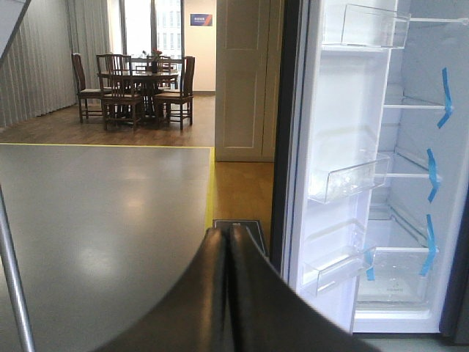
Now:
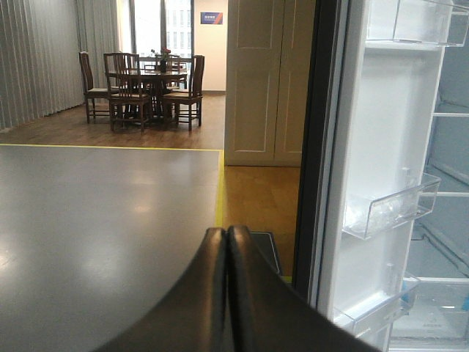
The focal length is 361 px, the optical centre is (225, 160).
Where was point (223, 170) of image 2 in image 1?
[213, 166]
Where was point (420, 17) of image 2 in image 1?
[368, 26]
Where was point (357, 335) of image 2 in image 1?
[324, 288]
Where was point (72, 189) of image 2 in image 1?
[69, 184]
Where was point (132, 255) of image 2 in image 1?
[129, 241]
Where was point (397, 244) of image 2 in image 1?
[358, 214]
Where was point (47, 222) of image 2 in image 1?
[47, 214]
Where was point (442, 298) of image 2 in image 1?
[403, 266]
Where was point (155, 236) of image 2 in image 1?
[150, 225]
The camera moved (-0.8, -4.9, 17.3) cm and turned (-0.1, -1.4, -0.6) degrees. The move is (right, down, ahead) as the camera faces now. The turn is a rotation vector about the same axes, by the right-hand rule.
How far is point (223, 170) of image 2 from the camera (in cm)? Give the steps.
In image 1: (213, 166)
Lens distortion: small
Corrected for the turn = (213, 166) rotated by (0.1, 1.4, 0.6) degrees = (222, 165)
Disparity in y = 165 - 170 = -5 px, too small to triangulate
Estimated depth: about 344.0 cm
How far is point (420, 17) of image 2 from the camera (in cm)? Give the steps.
In image 1: (368, 26)
Lens distortion: small
Corrected for the turn = (368, 26) rotated by (0.1, 1.4, 0.6) degrees = (380, 25)
Disparity in x = 380 - 420 = -40 px
Pixels from centre = 380 - 225 = 155 px
Depth = (focal length * move right - pixels from centre * move ahead) / disparity = (361 * (-0.8) - 155 * 17.3) / (-40) = (-288.8 - 2681.5) / (-40) = -2970.3 / (-40) = 74.3 cm
